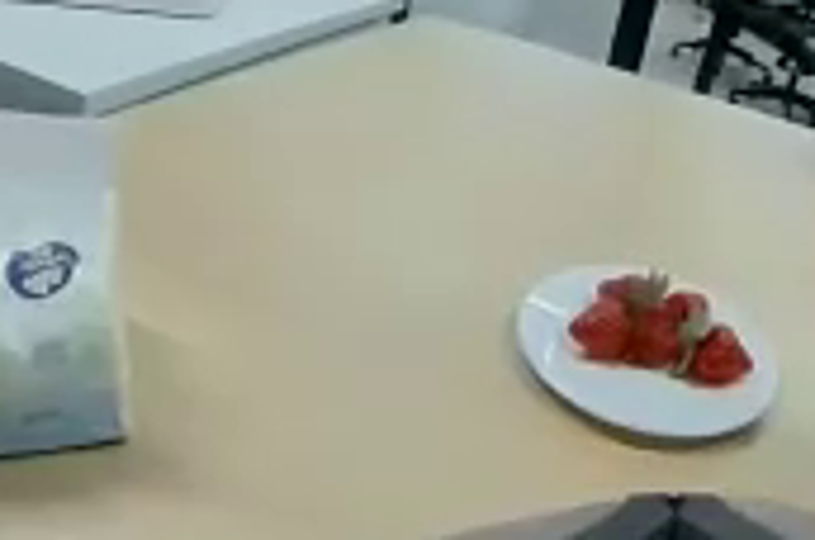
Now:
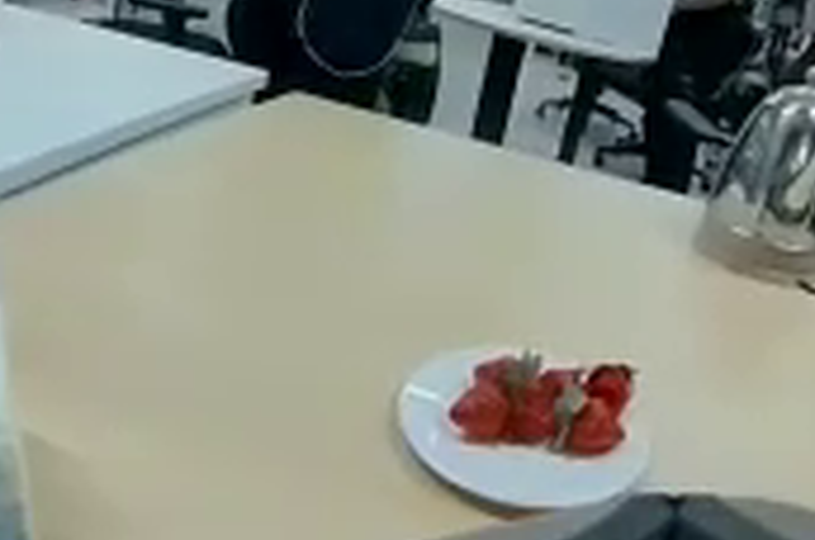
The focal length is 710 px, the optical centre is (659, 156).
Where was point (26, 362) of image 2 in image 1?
[139, 253]
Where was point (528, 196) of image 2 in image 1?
[658, 122]
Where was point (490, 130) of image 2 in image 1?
[624, 62]
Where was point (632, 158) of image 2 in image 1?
[768, 101]
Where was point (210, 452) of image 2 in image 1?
[321, 352]
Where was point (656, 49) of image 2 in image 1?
out of view
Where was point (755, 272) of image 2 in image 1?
out of view
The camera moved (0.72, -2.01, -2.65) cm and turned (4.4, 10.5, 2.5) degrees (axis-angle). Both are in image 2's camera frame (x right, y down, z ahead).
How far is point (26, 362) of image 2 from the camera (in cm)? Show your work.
Same point in image 1: (139, 253)
Lens distortion: too large to triangulate
Estimated depth ≈ 31.2 cm
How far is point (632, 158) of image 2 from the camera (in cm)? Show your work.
Same point in image 1: (768, 101)
Lens distortion: small
Without the rotation = (768, 101) rotated by (-4.4, -10.5, -2.5) degrees = (636, 154)
Shift in x = 636 − 632 = 4 px, too small to triangulate
Estimated depth ≈ 392.0 cm
